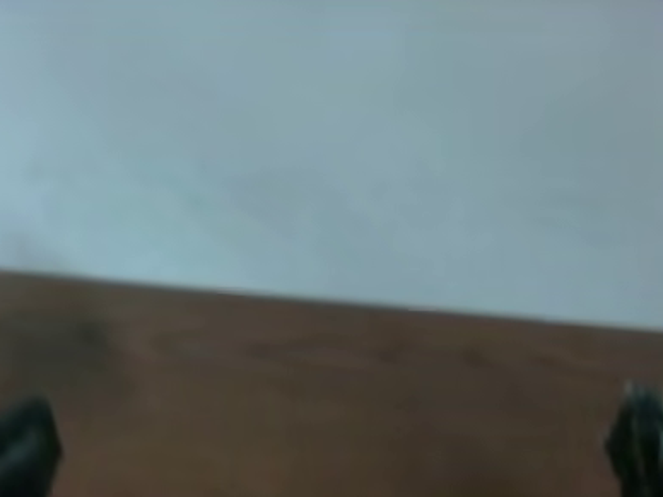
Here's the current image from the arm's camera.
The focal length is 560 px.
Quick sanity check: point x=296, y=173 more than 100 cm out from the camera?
No.

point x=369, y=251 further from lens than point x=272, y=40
Yes.

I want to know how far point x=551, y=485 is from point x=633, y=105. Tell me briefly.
Roughly 35.4 cm in a straight line.

